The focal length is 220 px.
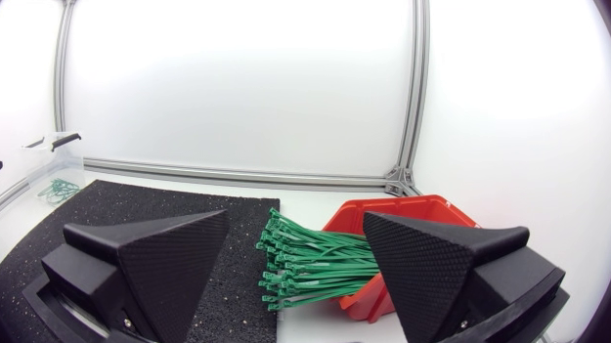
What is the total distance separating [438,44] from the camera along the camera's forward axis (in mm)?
448

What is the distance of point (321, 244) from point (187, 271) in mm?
230

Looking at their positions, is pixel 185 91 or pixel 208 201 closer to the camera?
pixel 208 201

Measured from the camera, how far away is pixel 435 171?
20.32 inches

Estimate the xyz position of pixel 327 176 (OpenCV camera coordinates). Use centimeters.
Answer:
(6.3, 1.4, 64.7)

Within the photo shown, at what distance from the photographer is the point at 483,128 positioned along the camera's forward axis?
342 mm

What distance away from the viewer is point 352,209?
0.324 meters

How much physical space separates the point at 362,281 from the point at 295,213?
11.33 inches

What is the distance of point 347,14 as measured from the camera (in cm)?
49.3

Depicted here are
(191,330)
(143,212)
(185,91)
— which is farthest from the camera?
(185,91)

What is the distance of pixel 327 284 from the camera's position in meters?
0.225

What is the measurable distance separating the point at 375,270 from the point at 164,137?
0.655 meters

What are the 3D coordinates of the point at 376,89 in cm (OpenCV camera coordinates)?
(20.6, -23.2, 58.3)

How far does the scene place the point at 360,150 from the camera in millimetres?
649

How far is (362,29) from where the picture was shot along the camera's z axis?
1.684 feet

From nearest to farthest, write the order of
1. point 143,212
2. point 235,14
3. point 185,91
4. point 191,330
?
point 191,330 < point 143,212 < point 235,14 < point 185,91

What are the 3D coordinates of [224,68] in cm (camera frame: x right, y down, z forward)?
(-21.9, -27.6, 52.7)

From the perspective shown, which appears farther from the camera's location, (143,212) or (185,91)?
(185,91)

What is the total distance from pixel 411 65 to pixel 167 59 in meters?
0.721

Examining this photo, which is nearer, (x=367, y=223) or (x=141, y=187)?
(x=367, y=223)

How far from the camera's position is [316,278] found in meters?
0.228

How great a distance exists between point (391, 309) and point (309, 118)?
1.642ft

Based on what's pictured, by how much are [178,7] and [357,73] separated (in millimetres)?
566
